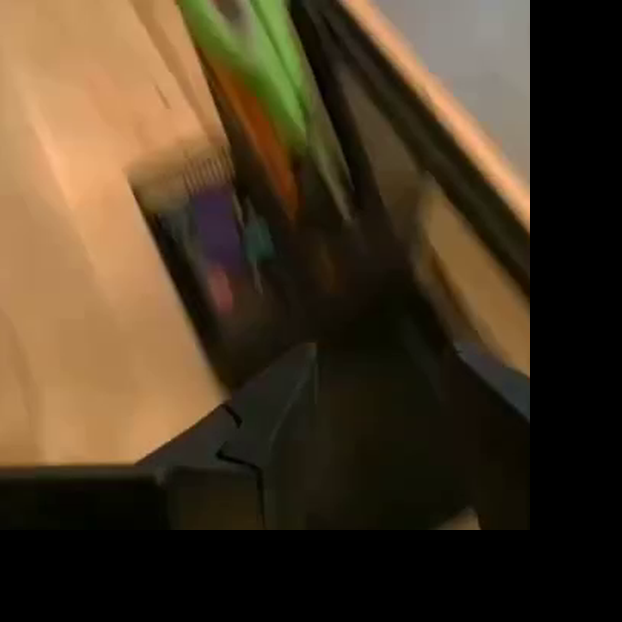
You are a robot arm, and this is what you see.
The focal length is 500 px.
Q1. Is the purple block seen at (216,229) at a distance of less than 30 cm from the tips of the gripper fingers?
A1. Yes.

